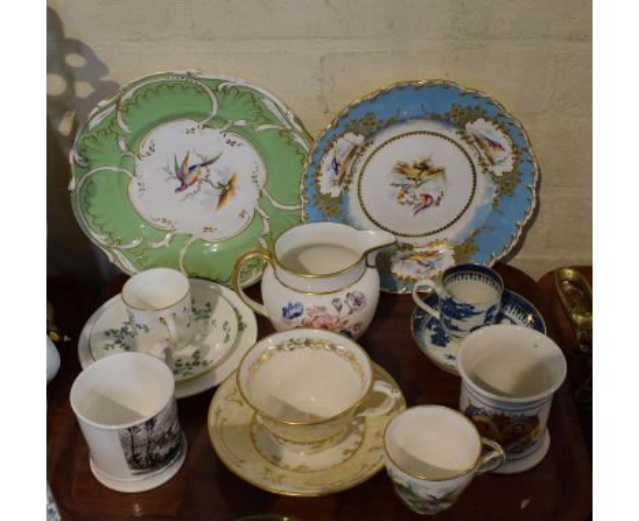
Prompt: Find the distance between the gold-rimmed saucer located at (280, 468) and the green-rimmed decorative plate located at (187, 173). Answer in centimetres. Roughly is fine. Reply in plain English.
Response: Straight line: 28 cm.

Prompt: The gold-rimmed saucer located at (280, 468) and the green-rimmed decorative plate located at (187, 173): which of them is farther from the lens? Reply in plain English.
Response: the green-rimmed decorative plate

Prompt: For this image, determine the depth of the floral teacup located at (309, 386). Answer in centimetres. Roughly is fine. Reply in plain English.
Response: I'd say 89 cm.

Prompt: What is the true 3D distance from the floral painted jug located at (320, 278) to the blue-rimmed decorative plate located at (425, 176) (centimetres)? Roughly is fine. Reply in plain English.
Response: Straight line: 15 cm.

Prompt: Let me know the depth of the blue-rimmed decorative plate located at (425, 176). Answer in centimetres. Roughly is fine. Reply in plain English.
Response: Looks like 96 cm.

